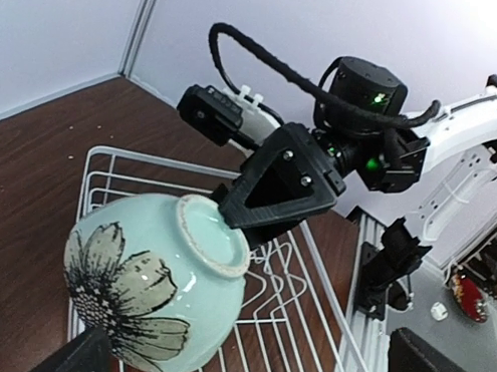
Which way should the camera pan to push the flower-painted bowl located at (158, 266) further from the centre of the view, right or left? Right.
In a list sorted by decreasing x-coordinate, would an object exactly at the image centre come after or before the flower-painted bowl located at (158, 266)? Before.
